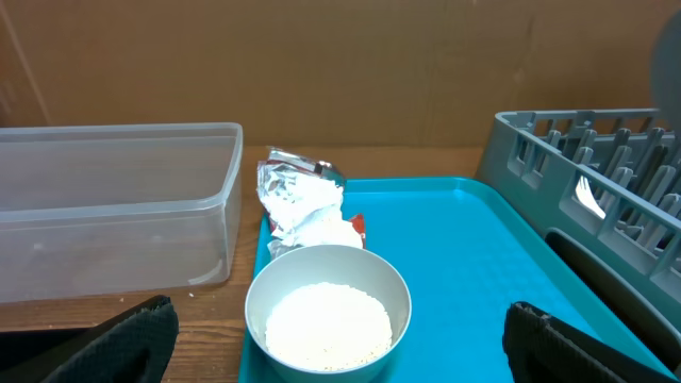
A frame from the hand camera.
### Quick one: lateral offset from the jaws to the bowl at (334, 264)? (in millimetres) Roughly is fine. Just the number. Count right as positive.
-6

### Is the fingertip distance to the foil wrapper shorter than 150 millimetres?
No.

### how much further does the gripper need to advance to be level with the bowl
(in millimetres) Roughly is fine. Just the number.
174

